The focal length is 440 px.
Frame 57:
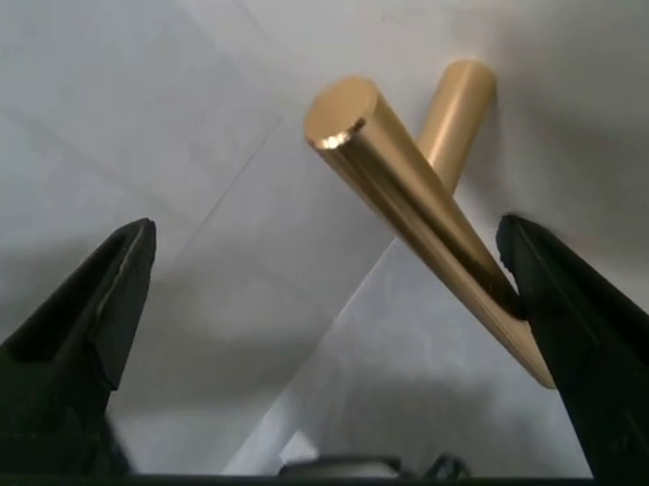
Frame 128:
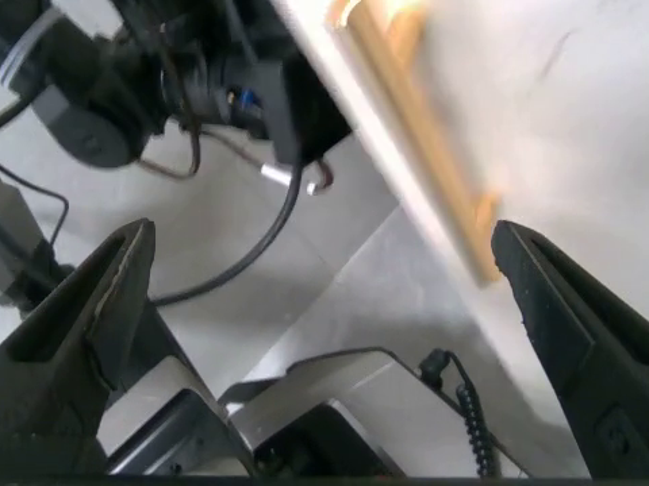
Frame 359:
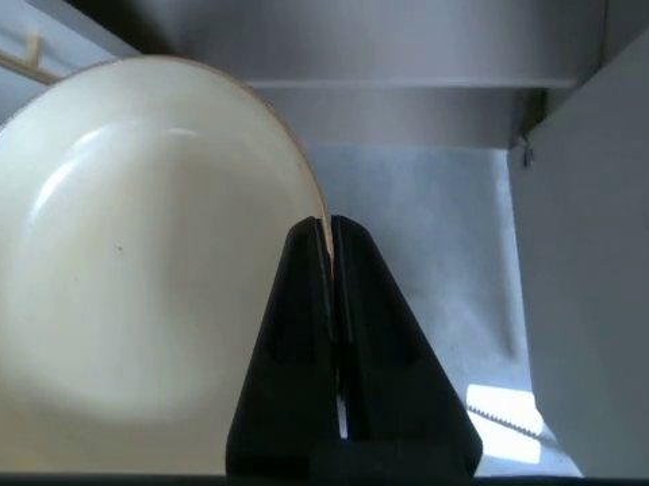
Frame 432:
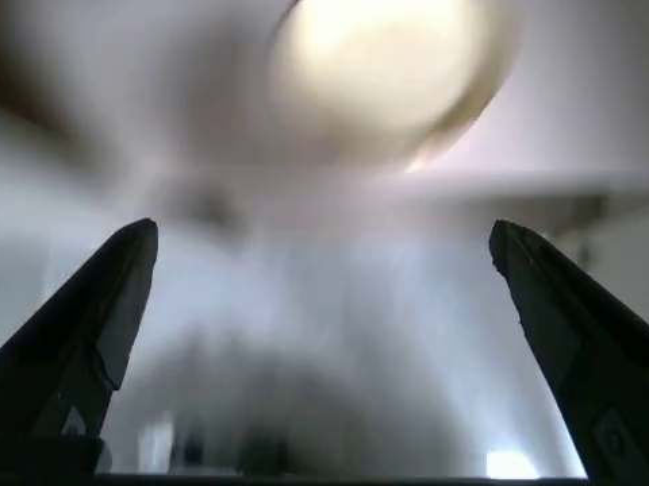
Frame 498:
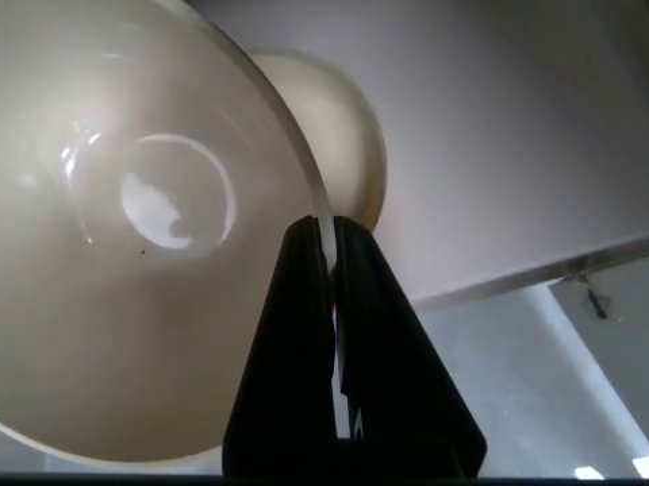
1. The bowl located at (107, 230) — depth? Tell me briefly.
Somewhere near 17.5 cm.
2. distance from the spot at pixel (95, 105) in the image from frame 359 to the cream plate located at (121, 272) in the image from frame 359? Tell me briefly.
About 5.7 cm, straight-line.
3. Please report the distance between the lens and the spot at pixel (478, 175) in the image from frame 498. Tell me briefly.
I'd estimate 22.3 cm.
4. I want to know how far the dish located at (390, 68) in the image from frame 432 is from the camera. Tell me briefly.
Approximately 31.2 cm.
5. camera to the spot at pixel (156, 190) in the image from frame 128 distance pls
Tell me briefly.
It's about 69.8 cm away.
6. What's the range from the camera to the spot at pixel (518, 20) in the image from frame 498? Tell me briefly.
The spot at pixel (518, 20) in the image from frame 498 sits about 23.1 cm away.
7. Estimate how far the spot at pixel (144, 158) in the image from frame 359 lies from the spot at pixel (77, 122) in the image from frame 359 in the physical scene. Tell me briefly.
I'd say 2.4 cm.
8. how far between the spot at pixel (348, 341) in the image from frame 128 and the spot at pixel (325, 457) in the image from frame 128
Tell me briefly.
It's about 21.5 cm.
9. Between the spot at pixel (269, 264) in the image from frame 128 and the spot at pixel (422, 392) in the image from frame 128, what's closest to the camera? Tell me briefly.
The spot at pixel (422, 392) in the image from frame 128 is closest.
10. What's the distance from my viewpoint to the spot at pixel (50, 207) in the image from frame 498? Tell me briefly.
Its depth is about 16.6 cm.
